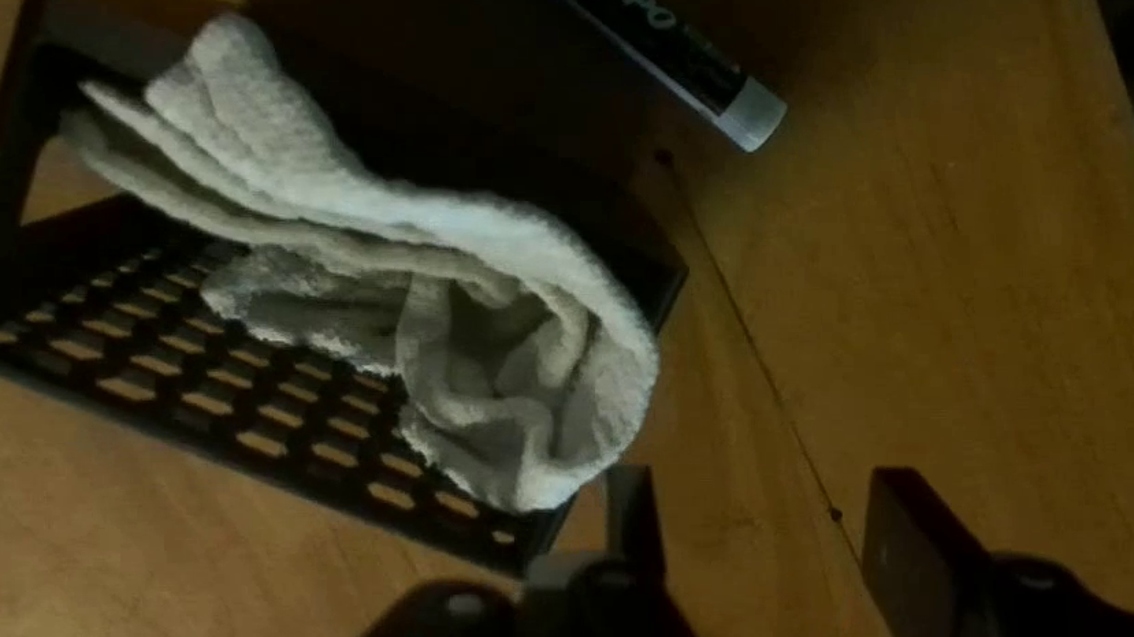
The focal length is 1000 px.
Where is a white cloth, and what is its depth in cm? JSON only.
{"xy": [534, 377], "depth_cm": 23.5}
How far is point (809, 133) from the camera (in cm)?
32.7
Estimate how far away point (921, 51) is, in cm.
32.0
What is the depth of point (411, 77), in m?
0.316
